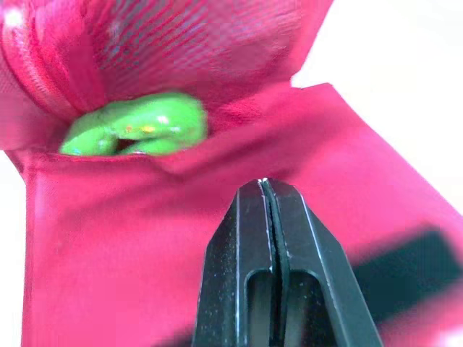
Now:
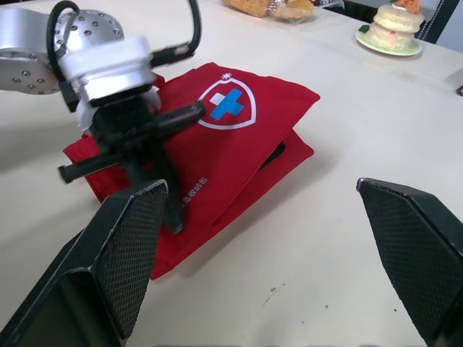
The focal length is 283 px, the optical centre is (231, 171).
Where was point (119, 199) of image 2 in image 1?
on the gripper
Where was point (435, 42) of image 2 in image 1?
out of view
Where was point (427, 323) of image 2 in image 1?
on the gripper
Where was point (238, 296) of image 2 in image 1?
out of view
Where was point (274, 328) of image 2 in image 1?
out of view
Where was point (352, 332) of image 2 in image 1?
out of view
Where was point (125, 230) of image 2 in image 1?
on the gripper
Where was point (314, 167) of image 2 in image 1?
out of view
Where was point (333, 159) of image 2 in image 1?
out of view
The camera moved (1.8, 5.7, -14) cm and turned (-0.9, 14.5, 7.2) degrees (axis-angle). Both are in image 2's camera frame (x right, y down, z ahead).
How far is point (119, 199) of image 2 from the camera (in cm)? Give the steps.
In image 1: it moves with the camera, so can't triangulate
Estimated depth ≈ 7.6 cm
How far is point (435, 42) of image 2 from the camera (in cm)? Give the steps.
In image 1: out of view, so can't triangulate
Estimated depth ≈ 67.9 cm
